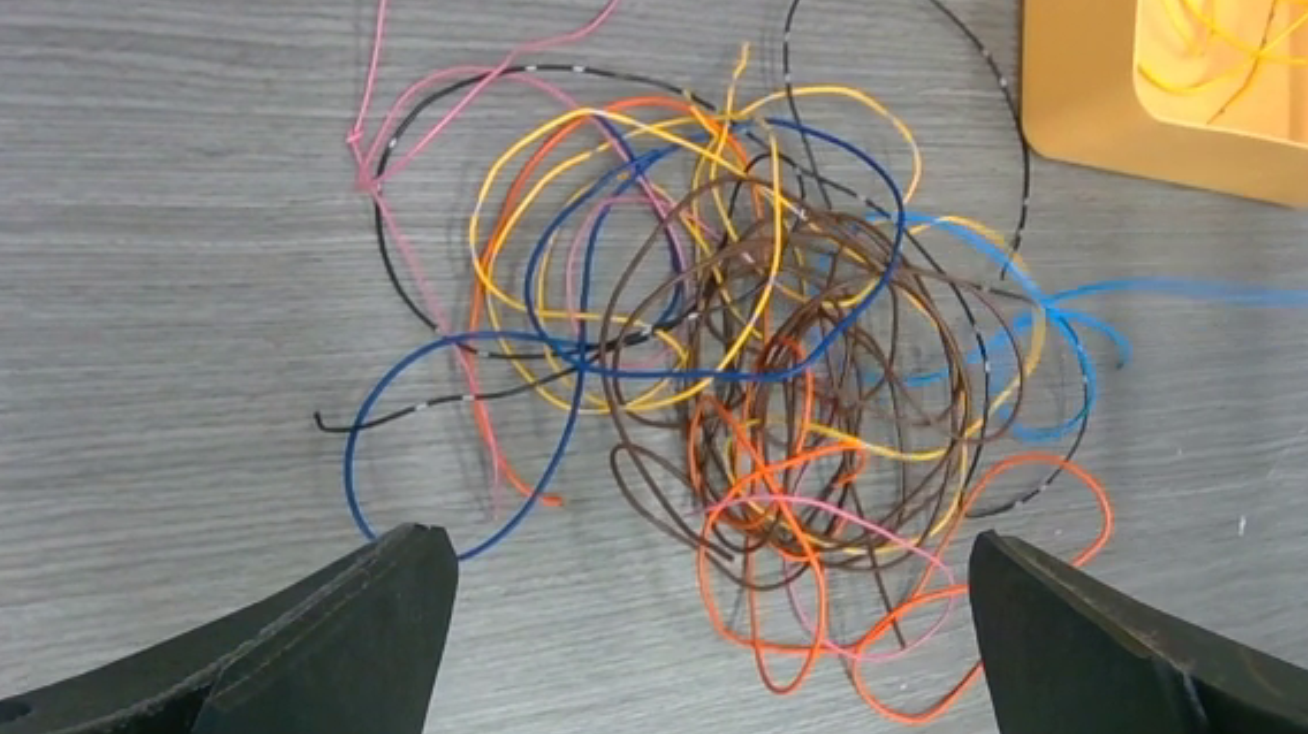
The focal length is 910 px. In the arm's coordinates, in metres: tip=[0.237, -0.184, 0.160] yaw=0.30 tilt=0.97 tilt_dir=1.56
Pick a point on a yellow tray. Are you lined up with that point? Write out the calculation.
Yellow tray: at (1099, 28)
Where the gripper would land if lowered vertically: (521, 512)
Offset right in the image ≈ 0.189 m
Offset up in the image ≈ 0.169 m
Image right, in the arm's axes = (cos(yaw), sin(yaw)) = (cos(0.30), sin(0.30)) = (0.955, 0.296)
Image up, in the arm's axes = (-sin(yaw), cos(yaw)) = (-0.296, 0.955)
Move = offset right × image right + offset up × image up = 0.189 × (0.955, 0.296) + 0.169 × (-0.296, 0.955) = (0.130, 0.217) m
Goal = tip + move = (0.237, -0.184) + (0.130, 0.217) = (0.367, 0.033) m
Length of the move = √(0.130² + 0.217²) = 0.253 m
Lined up (within 0.02 m)? 0.253 ≥ 0.02, so no
